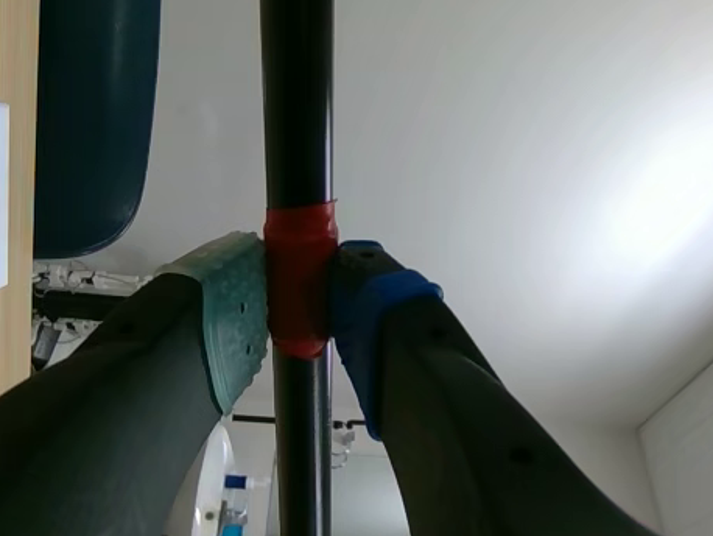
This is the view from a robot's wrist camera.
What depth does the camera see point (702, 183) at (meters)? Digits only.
1.59
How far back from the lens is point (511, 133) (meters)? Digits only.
1.49
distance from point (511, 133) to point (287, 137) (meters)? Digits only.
1.47
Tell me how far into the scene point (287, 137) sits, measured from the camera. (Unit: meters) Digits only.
0.11
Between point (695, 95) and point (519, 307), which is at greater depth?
point (519, 307)
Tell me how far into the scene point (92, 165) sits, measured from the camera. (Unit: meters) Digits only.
0.62
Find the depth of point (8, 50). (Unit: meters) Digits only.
0.49
